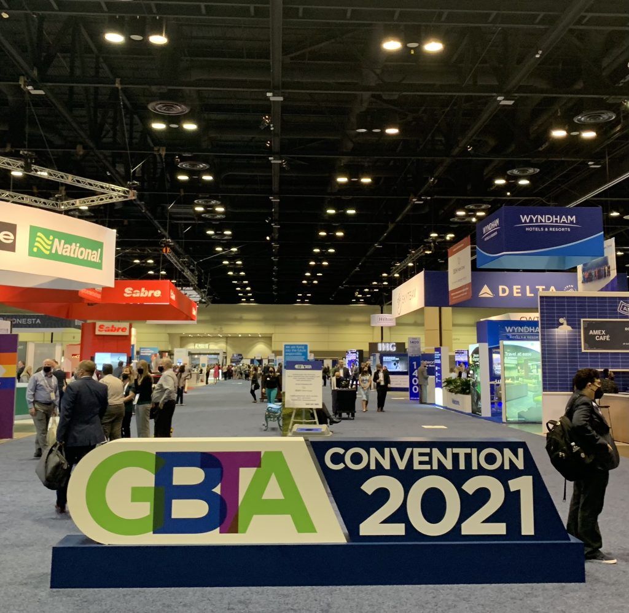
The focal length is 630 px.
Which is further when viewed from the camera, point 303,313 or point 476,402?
point 303,313

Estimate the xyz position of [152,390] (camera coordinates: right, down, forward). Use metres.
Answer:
(-2.41, 1.25, 9.34)

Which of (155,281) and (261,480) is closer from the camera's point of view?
(261,480)

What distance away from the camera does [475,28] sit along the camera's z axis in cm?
909

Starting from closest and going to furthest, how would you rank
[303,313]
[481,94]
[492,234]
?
[481,94]
[492,234]
[303,313]

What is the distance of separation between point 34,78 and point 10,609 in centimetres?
794

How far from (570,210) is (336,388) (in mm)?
7689

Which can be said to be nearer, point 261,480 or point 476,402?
point 261,480

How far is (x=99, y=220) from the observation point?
2050 centimetres

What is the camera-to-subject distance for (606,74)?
10172 mm

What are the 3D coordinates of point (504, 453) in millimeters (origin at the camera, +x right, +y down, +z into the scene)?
(1192, 922, 3943)

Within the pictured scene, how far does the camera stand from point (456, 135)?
1198cm

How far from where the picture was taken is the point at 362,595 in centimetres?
370

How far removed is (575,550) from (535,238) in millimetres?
7399

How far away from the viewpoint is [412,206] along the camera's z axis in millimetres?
17859

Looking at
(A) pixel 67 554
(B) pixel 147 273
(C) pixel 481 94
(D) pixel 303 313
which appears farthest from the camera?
(D) pixel 303 313

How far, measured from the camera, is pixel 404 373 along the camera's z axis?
28.5 metres

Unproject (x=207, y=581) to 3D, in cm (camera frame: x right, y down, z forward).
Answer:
(-64, 164, 375)

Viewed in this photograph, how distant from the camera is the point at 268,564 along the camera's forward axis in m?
3.78

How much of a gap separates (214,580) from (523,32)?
885cm

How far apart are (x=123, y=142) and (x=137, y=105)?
795 millimetres

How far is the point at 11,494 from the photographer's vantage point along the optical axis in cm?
670

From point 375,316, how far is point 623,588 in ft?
92.0
